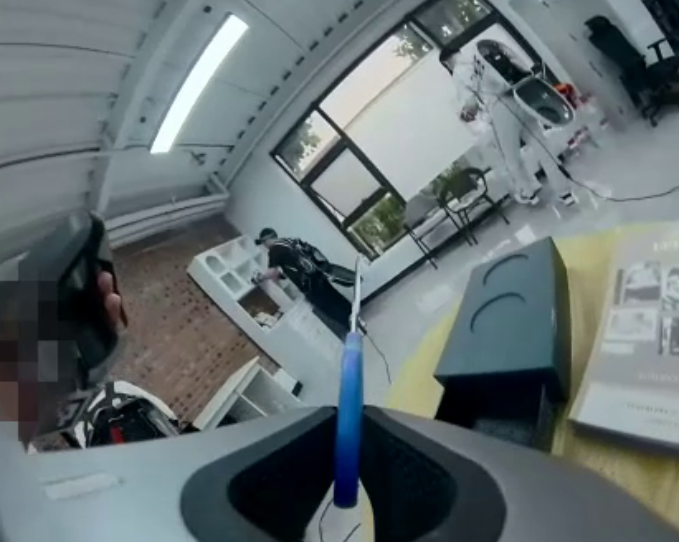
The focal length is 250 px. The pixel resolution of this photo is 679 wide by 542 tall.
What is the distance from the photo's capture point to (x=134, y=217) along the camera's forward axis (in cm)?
199.1

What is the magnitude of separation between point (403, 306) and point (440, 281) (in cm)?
45.0

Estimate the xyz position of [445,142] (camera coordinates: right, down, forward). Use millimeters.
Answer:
(1267, -1570, 2700)

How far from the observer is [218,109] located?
222.5cm

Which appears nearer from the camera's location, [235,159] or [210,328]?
[210,328]

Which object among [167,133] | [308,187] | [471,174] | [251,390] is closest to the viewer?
[167,133]

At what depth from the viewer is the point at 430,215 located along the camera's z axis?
2.720 m

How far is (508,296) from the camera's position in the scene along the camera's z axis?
279 millimetres

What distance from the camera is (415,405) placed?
34.2 centimetres

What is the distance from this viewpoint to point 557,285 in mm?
233

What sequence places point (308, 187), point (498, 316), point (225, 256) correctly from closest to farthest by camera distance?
point (498, 316)
point (225, 256)
point (308, 187)

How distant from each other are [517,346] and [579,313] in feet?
0.370

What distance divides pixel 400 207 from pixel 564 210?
189.8 cm

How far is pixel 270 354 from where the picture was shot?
8.715ft

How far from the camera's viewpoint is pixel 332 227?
3.354 m

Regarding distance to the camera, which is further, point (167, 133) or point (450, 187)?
point (450, 187)

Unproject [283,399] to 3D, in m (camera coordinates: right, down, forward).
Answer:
(-0.514, 1.147, 2.051)

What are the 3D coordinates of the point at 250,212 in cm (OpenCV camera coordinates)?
(-130.0, -85.9, 349.4)

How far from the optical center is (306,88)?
2.699 metres

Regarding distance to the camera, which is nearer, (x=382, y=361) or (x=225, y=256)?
(x=382, y=361)

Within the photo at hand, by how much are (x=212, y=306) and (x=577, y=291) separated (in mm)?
2889

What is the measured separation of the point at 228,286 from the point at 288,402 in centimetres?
135.0

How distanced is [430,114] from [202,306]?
11.156 ft
